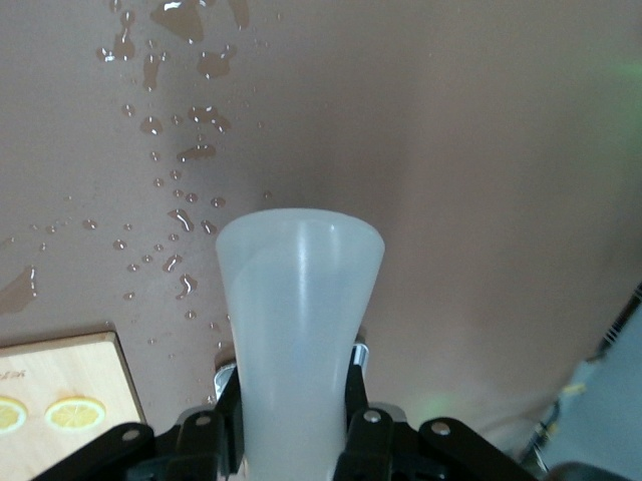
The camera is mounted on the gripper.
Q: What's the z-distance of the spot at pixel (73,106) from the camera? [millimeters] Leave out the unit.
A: 290
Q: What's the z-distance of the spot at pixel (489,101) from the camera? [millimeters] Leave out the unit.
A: 392
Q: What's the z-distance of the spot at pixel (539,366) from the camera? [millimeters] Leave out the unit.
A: 757
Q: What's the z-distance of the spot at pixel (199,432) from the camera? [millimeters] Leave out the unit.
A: 110
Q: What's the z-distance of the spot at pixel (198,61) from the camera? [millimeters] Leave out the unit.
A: 297
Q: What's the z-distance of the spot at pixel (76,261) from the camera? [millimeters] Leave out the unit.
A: 359
